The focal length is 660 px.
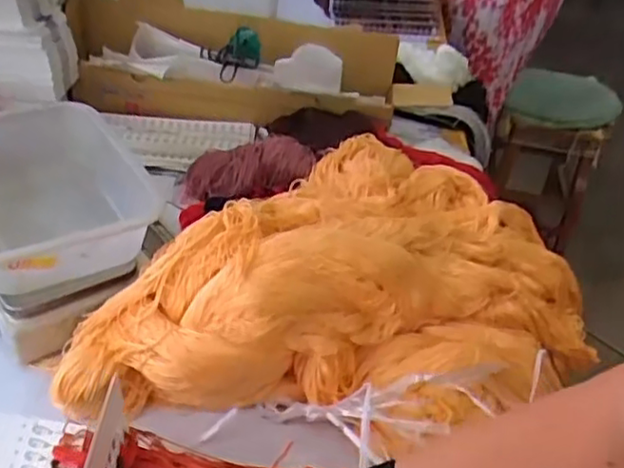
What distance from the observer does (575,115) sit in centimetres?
212.1

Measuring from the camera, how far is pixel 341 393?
619 mm

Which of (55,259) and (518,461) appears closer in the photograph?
(518,461)

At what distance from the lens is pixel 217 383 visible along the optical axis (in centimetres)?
57.7

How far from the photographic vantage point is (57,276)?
2.082 feet

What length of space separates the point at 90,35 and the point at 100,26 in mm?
33

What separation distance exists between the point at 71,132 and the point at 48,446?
430mm

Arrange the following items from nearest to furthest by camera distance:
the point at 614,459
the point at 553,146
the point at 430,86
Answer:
the point at 614,459
the point at 430,86
the point at 553,146

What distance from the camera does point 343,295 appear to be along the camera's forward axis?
59.2cm

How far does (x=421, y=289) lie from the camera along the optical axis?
0.627 metres

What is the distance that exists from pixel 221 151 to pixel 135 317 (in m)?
0.430

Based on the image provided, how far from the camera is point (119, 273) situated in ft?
2.253

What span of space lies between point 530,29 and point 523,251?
4.662 ft

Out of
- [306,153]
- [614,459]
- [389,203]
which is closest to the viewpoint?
[614,459]

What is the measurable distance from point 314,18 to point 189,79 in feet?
3.833

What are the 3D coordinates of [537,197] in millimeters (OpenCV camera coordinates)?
(717, -116, 2121)

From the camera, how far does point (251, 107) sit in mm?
1045

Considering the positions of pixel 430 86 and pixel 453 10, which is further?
pixel 453 10

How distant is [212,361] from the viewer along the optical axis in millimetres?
565

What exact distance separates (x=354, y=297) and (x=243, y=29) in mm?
566

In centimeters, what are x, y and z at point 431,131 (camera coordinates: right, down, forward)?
(21.5, -18.5, 119.8)

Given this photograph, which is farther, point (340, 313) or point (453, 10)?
point (453, 10)

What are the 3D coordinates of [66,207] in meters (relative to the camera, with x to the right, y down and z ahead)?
(-0.285, -0.030, 0.749)
